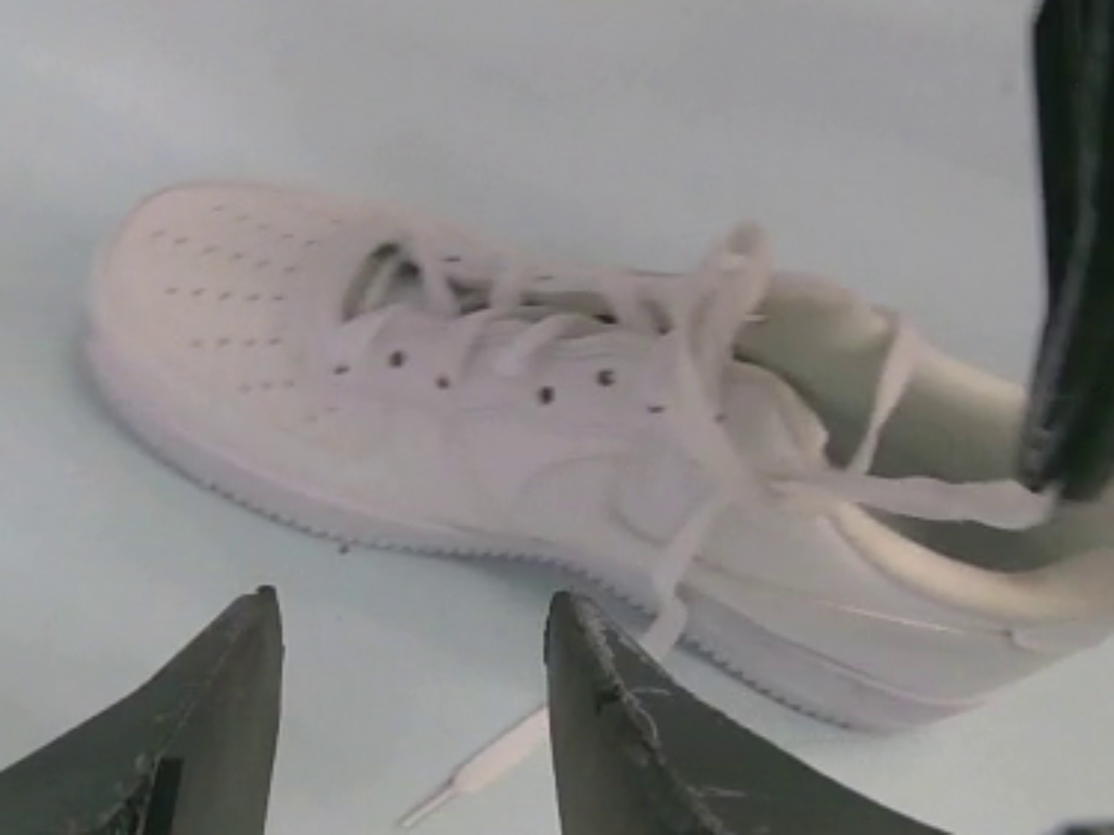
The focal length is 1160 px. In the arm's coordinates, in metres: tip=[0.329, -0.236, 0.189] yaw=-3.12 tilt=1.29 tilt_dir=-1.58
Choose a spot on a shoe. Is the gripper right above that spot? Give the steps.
Shoe: at (726, 441)
Where the gripper would land: (355, 815)
Gap right in the image ≈ 0.072 m
Gap up in the image ≈ 0.061 m
Image right, in the arm's axes = (cos(yaw), sin(yaw)) = (cos(-3.12), sin(-3.12)) = (-1.000, -0.022)
Image up, in the arm's axes = (-sin(yaw), cos(yaw)) = (0.022, -1.000)
Move = gap right * image right + gap up * image up = 0.072 * (-1.000, -0.022) + 0.061 * (0.022, -1.000) = (-0.071, -0.063) m
Goal = tip + move = (0.329, -0.236) + (-0.071, -0.063) = (0.258, -0.299) m
Length of the move = sqrt((-0.071)^2 + (-0.063)^2) = 0.095 m
Lined up (within 0.02 m)? 0.095 >= 0.02, so no
